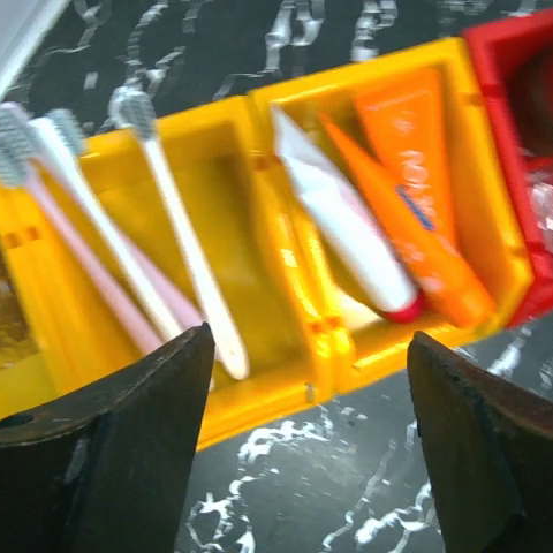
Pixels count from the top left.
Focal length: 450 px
**Question:** With the gripper at the image centre, which of its sides is less likely to bump the toothbrush at pixel x=130, y=106, right or left? Return JSON.
**Answer:** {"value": "right"}

**Question:** If the hand sits mid-frame, which side of it, right or left, has more room to spare because of the red plastic bin at pixel x=501, y=45? Return JSON.
**Answer:** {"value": "left"}

